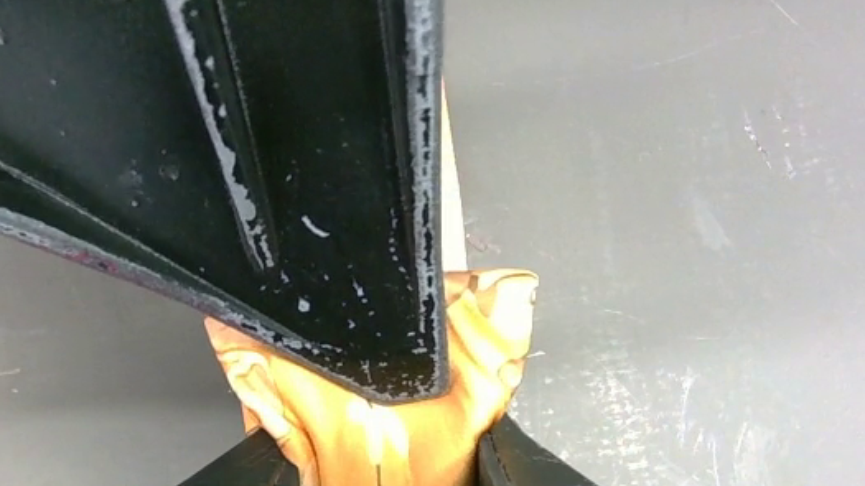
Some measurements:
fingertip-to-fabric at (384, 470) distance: 5.1cm
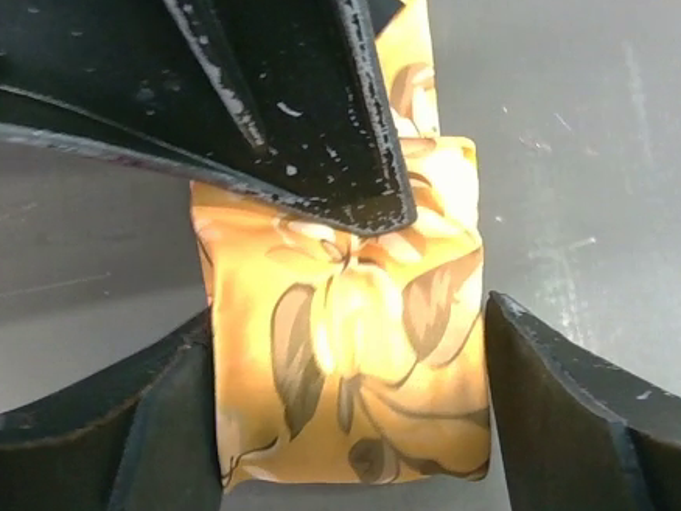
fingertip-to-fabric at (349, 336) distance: 3.4cm
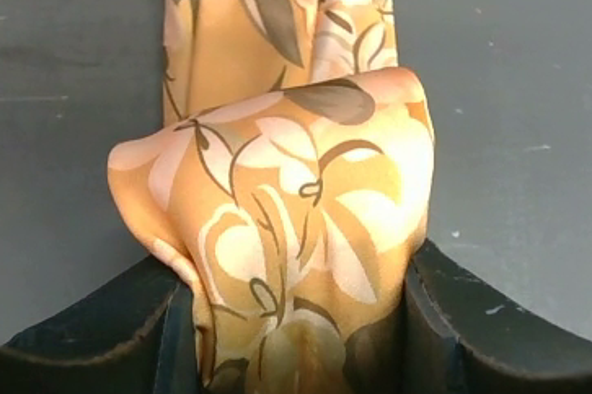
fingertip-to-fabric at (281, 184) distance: 5.8cm
